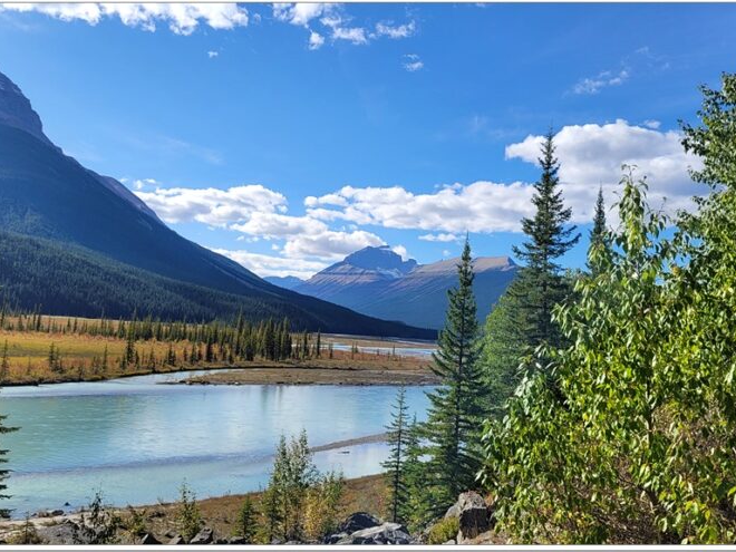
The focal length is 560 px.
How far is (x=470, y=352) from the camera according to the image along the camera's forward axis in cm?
3315

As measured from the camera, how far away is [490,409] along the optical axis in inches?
1255

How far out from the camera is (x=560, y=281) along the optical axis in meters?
29.3

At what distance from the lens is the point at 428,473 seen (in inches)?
1229

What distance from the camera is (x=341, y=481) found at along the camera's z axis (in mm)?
32881

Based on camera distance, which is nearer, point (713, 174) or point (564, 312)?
point (564, 312)

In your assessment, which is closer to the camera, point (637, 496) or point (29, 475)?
point (637, 496)

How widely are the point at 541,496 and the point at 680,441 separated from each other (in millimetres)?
1659

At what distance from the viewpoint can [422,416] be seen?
6751cm

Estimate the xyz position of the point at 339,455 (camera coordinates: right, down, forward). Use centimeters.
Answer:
(-253, 1554, 4823)

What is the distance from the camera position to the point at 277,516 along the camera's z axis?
25.5 m

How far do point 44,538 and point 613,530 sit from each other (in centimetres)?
2007

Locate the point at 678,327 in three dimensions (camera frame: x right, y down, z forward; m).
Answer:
(3.31, 0.55, 6.25)

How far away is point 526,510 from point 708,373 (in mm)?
2636

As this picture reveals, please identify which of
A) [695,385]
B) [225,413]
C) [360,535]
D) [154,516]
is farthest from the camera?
[225,413]

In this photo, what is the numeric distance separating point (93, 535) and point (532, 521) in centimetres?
1648

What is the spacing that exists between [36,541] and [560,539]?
17.3 metres

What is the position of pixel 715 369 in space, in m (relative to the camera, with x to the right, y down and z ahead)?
(3.36, 0.91, 5.70)

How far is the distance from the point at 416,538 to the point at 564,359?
21.1 m

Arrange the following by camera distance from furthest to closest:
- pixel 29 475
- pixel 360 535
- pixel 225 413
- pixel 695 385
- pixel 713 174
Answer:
pixel 225 413
pixel 29 475
pixel 360 535
pixel 713 174
pixel 695 385

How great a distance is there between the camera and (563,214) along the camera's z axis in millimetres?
29805

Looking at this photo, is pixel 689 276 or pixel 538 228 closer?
pixel 689 276

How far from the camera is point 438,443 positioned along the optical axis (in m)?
31.8
